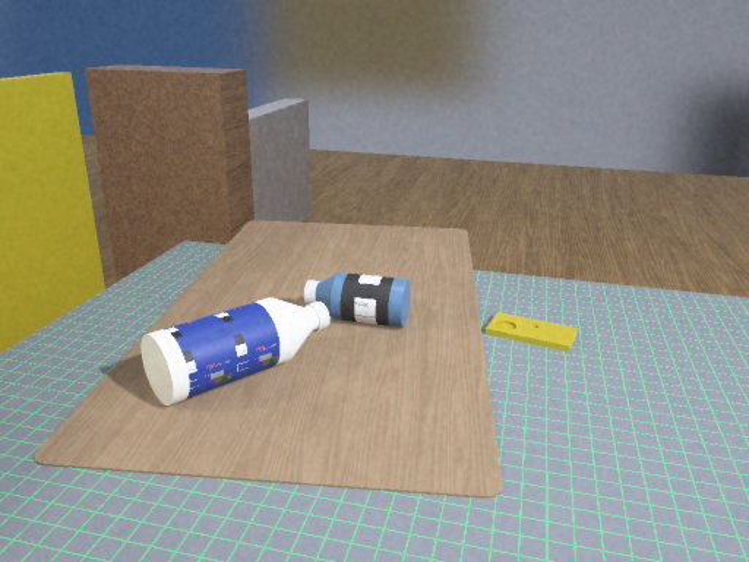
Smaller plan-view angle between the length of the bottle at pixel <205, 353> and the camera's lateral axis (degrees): 41 deg
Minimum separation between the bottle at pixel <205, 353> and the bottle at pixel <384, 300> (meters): 0.03 metres
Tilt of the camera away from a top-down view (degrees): 67 deg
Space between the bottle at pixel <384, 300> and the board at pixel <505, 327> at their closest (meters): 0.09 metres
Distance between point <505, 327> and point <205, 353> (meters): 0.35 metres
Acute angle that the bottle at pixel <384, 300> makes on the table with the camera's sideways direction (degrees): 13 deg
